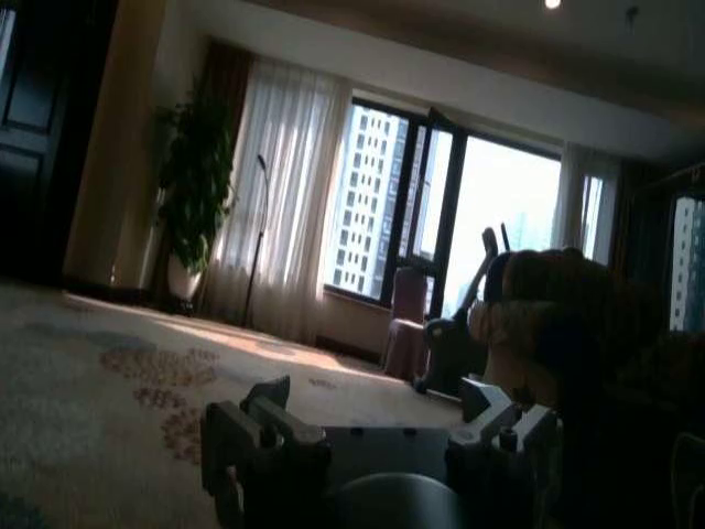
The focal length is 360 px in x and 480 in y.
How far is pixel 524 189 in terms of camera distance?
4338 millimetres

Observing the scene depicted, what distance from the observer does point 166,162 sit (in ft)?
10.870

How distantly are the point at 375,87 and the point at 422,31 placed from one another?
1.018 metres

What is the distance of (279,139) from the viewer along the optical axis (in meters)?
4.213

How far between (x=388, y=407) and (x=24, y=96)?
12.062 ft

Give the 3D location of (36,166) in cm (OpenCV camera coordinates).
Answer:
(-274.4, -66.6, 306.9)

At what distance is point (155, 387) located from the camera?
1.605 meters

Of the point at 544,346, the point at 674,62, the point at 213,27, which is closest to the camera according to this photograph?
the point at 544,346

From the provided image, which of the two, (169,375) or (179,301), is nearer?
(169,375)

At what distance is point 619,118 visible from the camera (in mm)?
3297

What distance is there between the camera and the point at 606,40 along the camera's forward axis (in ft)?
9.247

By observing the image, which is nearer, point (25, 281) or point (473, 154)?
point (25, 281)

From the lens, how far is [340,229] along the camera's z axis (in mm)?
4324

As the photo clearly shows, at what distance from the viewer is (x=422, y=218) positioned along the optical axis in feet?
13.827

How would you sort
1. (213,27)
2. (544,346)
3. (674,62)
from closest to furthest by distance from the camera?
(544,346)
(674,62)
(213,27)

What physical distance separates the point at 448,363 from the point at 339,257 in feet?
5.495

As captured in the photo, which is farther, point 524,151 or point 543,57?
point 524,151

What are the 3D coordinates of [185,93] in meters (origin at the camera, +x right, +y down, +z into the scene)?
(-1.823, -1.424, 3.815)

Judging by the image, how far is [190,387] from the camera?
1.722 metres

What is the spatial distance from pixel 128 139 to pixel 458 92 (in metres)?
3.207

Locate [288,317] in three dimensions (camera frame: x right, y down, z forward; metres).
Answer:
(-0.757, 0.405, 4.005)

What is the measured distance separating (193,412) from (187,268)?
7.018 feet

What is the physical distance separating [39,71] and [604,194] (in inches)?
228.97
